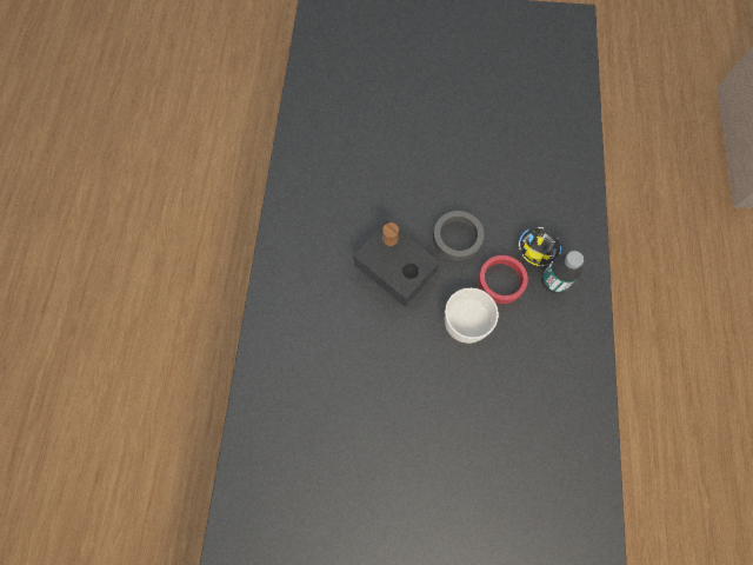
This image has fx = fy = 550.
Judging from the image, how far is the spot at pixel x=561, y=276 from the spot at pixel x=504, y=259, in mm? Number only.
122
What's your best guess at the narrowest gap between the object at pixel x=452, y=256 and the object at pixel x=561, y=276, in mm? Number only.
135
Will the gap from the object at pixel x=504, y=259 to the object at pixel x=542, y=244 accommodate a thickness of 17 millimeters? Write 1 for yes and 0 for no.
0
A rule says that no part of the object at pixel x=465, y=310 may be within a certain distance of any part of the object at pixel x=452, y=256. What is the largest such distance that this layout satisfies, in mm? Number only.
78
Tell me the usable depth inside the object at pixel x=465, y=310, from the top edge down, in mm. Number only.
49
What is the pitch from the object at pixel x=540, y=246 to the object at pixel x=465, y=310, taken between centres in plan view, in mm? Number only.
206
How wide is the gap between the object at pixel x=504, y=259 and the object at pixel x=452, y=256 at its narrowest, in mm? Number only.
29
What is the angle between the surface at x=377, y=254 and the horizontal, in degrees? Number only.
0
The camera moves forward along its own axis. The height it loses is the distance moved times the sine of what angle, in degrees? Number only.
71
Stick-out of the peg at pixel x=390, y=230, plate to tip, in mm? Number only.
41
